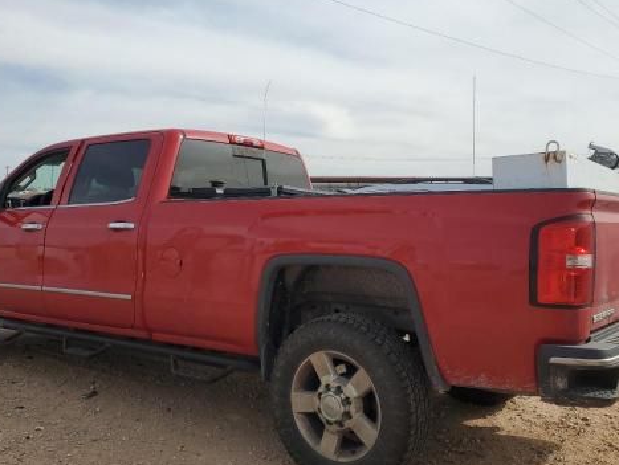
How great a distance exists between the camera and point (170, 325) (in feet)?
12.9

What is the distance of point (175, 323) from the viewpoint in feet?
12.8

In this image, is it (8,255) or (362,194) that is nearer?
(362,194)

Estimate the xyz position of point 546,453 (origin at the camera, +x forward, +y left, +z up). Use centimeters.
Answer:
(376, -142, -132)

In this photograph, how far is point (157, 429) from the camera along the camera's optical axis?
4066mm

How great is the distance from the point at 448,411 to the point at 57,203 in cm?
327

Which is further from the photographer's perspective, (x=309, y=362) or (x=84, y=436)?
(x=84, y=436)

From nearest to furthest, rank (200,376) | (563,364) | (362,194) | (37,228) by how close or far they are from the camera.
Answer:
(563,364) → (362,194) → (200,376) → (37,228)

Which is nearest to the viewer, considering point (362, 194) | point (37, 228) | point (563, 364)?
point (563, 364)

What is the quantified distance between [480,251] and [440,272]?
0.21 m

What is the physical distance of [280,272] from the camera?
139 inches

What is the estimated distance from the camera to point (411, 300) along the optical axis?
9.84 ft

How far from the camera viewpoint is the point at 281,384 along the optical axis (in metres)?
3.37

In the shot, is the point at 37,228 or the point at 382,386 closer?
the point at 382,386

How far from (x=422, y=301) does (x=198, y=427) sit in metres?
1.98

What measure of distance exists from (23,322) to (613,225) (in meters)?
4.35

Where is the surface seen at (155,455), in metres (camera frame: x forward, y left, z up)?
(3.69, 0.91, -1.31)

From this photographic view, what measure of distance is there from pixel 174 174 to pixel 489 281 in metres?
2.34

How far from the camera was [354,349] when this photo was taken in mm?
3132

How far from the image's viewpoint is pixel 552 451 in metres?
3.80

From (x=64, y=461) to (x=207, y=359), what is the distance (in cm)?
97

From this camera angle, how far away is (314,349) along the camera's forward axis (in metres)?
3.26

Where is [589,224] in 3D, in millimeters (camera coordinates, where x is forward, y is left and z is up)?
(2691, -1203, 35)
